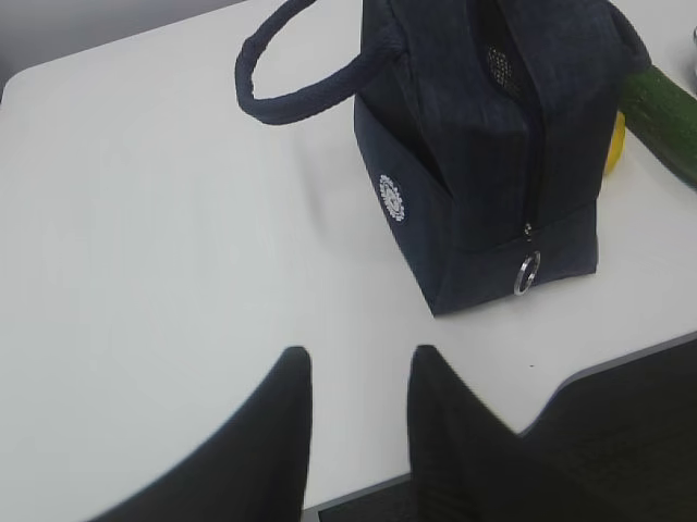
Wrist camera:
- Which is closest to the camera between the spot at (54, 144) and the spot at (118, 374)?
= spot at (118, 374)
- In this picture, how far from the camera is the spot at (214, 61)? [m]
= 0.645
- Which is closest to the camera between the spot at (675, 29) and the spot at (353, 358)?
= spot at (353, 358)
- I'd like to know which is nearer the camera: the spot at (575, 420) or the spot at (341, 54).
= spot at (575, 420)
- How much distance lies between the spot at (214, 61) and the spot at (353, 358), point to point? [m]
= 0.432
